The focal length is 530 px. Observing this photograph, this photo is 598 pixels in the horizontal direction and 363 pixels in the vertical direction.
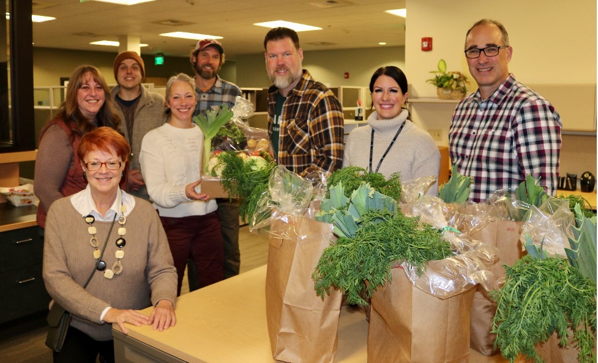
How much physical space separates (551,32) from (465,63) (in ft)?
2.49

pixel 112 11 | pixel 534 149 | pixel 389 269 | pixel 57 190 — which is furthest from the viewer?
pixel 112 11

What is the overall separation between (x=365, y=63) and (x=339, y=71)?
765mm

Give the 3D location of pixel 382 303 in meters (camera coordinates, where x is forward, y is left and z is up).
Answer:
(1.17, -0.18, -0.27)

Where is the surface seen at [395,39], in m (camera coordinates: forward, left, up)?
(11.43, -2.07, 3.04)

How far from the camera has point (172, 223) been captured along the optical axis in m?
2.75

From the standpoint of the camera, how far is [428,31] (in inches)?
207

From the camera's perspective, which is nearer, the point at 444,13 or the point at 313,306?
the point at 313,306

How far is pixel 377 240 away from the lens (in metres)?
1.11

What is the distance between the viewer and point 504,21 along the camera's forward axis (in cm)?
479

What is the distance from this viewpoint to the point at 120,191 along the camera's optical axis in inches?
82.8

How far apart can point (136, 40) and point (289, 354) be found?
10.3 meters

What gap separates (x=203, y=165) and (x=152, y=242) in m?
0.51

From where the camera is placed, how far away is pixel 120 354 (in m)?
1.64

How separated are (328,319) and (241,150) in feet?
3.68

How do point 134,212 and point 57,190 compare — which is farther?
point 57,190

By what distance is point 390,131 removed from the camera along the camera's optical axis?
235 cm

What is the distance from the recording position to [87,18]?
8.37 metres

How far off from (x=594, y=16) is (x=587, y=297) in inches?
161

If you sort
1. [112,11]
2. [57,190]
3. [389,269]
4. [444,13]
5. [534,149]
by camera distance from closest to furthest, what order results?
1. [389,269]
2. [534,149]
3. [57,190]
4. [444,13]
5. [112,11]

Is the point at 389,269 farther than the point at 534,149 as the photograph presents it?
No

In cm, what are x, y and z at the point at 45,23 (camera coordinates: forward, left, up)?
(895, 425, 265)

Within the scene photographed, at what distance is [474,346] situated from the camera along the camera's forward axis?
1.40 meters
